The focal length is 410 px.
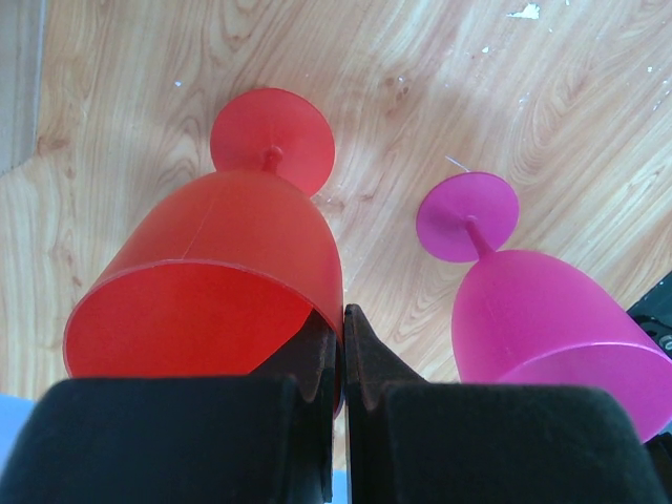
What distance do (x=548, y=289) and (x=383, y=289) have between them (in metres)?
0.174

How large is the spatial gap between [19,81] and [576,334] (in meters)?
0.300

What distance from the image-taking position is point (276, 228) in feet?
0.377

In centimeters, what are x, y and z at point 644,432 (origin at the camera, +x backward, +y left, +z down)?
(-17.9, -13.3, 7.8)

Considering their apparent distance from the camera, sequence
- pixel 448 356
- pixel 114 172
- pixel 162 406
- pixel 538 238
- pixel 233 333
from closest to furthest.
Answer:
1. pixel 162 406
2. pixel 233 333
3. pixel 114 172
4. pixel 538 238
5. pixel 448 356

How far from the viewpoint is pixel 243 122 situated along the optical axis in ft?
0.801

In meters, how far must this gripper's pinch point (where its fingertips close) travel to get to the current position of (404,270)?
0.184

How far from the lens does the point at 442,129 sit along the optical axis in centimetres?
26.4

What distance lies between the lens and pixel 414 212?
0.977 feet

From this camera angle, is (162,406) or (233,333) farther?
(233,333)

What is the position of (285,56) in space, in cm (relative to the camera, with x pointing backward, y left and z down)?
(-23.8, 3.3, -11.6)

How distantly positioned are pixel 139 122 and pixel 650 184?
13.79 inches

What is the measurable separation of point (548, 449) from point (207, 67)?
0.262m

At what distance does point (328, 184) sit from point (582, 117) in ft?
0.558

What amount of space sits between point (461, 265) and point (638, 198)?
13.4 cm

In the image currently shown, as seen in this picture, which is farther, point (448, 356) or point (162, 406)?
point (448, 356)

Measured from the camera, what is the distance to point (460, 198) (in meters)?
0.288

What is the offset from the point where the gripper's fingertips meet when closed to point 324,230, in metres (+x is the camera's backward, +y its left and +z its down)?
(0.012, 0.005, -0.027)

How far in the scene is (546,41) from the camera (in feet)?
0.772

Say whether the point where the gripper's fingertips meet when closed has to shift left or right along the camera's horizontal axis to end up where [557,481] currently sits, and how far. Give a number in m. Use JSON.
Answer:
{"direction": "right", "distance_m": 0.016}

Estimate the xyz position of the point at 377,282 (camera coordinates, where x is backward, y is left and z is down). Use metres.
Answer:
(-0.333, -0.028, 0.022)

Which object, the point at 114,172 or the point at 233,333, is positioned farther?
the point at 114,172

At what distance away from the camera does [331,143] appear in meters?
0.254

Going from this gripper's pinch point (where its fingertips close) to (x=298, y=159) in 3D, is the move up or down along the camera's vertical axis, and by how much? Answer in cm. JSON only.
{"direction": "up", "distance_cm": 7.8}

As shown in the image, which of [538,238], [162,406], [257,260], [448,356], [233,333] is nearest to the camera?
[162,406]

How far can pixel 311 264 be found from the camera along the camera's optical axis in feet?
0.377

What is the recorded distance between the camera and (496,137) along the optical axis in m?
0.267
